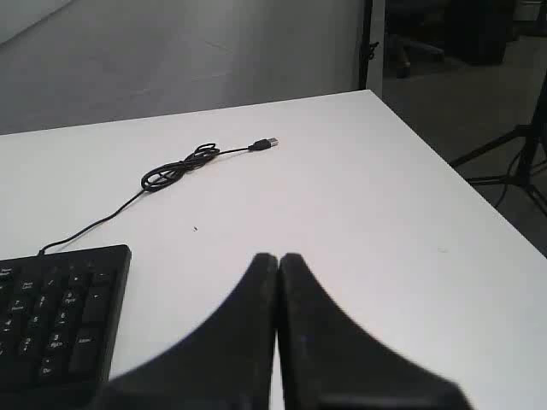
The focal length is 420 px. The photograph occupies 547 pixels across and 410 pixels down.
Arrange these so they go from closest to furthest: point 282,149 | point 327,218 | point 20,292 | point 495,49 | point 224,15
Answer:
point 20,292 → point 327,218 → point 282,149 → point 224,15 → point 495,49

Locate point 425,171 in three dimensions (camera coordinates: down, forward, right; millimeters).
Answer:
(-20, 502, 181)

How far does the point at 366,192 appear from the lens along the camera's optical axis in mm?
468

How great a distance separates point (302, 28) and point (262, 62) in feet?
0.452

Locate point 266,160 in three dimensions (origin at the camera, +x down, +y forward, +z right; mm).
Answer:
(-36, 538, -8)

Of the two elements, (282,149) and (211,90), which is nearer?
(282,149)

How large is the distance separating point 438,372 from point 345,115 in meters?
0.422

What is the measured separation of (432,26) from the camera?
3532 millimetres

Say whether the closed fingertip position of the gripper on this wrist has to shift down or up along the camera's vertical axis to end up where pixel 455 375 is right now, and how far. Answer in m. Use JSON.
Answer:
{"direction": "down", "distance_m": 0.093}

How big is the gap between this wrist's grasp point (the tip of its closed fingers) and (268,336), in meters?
0.047

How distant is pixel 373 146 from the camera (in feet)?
1.818

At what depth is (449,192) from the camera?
462 millimetres

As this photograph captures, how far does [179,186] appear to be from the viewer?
1.632 ft

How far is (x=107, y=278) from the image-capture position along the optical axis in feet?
1.135

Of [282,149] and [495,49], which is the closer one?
[282,149]

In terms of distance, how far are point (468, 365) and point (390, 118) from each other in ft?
1.320

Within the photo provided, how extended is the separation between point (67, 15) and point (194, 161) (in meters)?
0.659

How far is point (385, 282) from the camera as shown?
0.357 metres

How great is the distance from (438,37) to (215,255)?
3.664 m

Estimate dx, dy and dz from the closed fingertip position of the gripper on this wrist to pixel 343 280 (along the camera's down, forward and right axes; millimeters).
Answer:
(46, 241, 59)

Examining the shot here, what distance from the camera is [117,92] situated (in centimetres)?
107.1

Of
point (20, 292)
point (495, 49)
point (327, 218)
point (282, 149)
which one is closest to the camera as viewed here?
point (20, 292)

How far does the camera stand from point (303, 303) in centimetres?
8.6

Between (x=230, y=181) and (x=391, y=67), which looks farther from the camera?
(x=391, y=67)

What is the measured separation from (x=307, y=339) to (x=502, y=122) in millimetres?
2710

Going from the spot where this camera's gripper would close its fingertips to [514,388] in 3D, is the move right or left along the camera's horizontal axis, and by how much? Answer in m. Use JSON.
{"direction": "right", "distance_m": 0.156}

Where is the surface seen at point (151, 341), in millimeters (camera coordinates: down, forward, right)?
(117, 322, -92)
